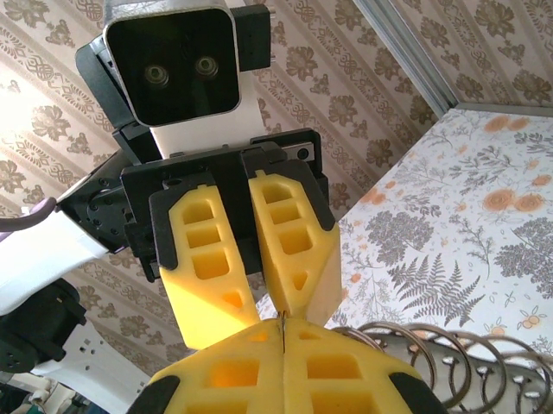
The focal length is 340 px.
(1) distance from camera to the spot at pixel (269, 340)?
Solution: 0.077 meters
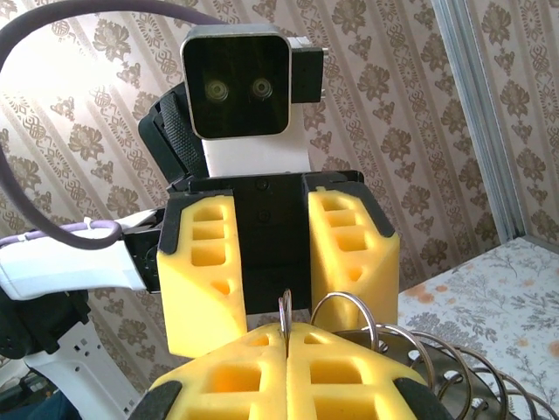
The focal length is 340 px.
(2) distance from camera to the spot at pixel (500, 231)?
Solution: 0.785 meters
